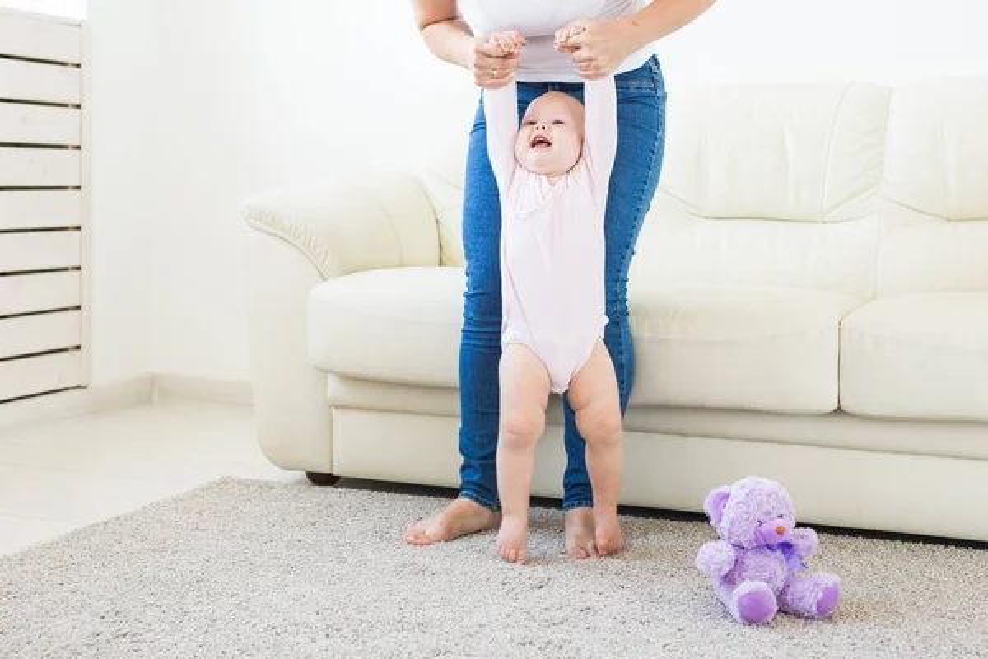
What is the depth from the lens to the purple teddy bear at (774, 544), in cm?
164.1
